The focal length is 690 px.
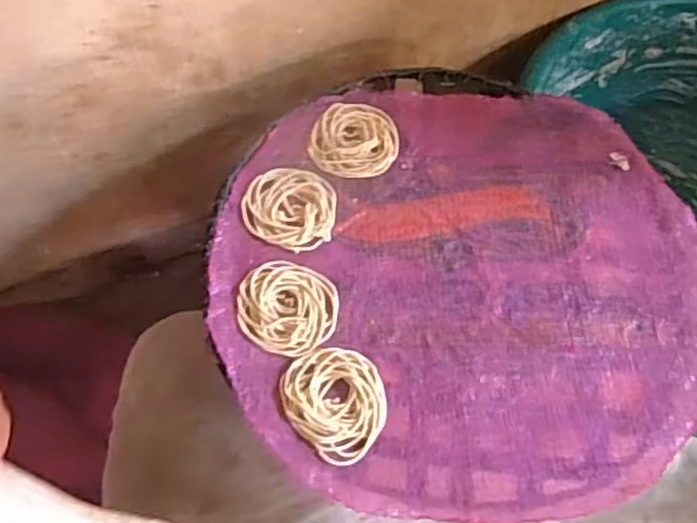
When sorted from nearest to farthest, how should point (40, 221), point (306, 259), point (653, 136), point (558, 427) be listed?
point (558, 427), point (306, 259), point (40, 221), point (653, 136)

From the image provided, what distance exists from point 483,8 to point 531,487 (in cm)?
47.7

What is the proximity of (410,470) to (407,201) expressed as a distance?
0.686 ft

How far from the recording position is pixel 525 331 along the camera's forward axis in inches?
19.77

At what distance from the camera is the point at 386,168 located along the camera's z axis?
0.56 meters

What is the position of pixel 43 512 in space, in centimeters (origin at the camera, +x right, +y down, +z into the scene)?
(-10.4, 8.5, 24.0)

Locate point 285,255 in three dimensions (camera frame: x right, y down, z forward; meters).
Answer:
(-0.047, -0.005, 0.521)

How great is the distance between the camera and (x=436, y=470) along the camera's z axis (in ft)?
1.48

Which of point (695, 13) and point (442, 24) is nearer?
point (442, 24)

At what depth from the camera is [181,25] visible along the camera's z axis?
21.31 inches

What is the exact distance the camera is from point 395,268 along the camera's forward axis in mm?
523

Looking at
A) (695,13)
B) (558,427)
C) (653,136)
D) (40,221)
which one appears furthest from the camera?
(653,136)

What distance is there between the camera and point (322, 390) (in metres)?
0.47

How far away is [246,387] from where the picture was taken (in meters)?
0.47

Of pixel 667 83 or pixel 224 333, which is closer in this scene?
pixel 224 333

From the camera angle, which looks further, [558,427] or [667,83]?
[667,83]

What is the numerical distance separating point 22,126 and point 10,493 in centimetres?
39.6

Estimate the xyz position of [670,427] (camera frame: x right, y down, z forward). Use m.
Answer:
(0.214, 0.110, 0.468)

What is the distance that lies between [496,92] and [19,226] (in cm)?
45.3

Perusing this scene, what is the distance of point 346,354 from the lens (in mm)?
482

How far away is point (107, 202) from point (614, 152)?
0.48 metres

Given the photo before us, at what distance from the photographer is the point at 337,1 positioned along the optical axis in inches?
23.67

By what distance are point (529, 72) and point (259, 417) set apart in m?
0.49
